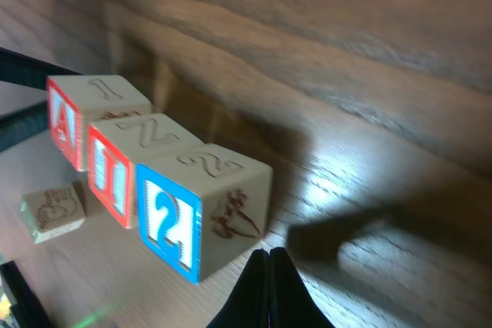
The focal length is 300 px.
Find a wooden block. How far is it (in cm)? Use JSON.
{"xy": [131, 140], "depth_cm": 10.0}
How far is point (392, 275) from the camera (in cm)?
7.8
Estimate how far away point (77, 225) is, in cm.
22.3
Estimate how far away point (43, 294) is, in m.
0.399
